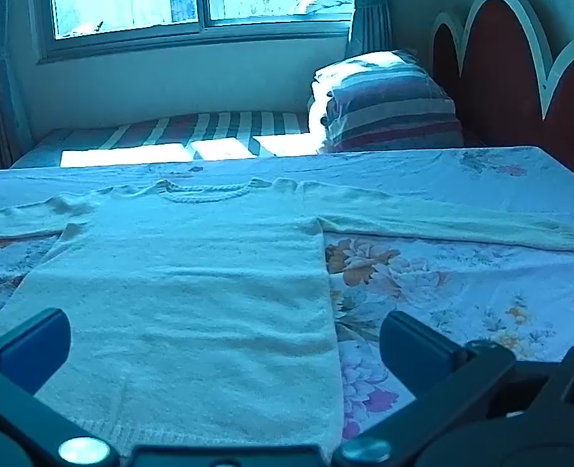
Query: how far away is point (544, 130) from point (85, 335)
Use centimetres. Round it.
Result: 131
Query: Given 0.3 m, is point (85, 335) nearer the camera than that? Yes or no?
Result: no
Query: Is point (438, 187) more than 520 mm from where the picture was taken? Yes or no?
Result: yes
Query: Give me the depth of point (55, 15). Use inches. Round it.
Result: 81
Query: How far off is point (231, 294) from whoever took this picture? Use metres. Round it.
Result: 0.53
